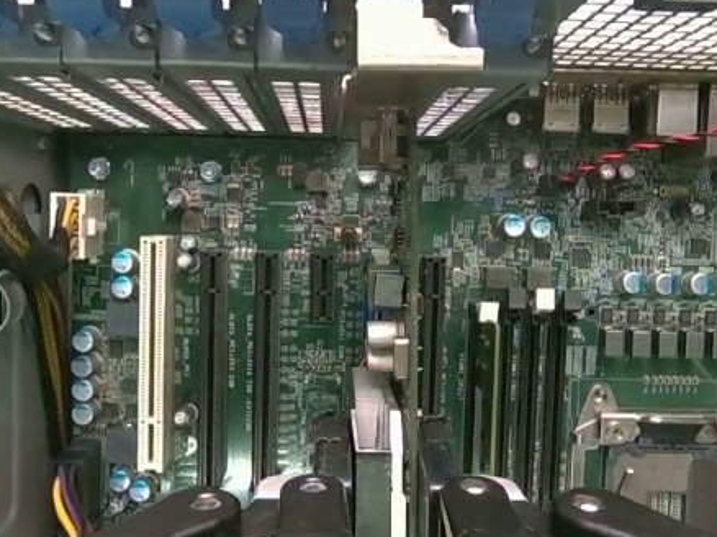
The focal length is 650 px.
[request] Say the depth of the CPU socket. Use metres. Roughly is fine. If it isn't there, say not visible.
[reply] 0.25
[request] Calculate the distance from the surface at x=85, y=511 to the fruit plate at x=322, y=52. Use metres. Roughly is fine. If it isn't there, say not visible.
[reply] not visible
[request] Locate the gpu and estimate the distance from the camera (metres). If it isn't there, say not visible.
[reply] x=377, y=478, 0.13 meters
[request] I'm checking: the surface at x=94, y=61 further than 0.05 meters from the camera?
[reply] yes
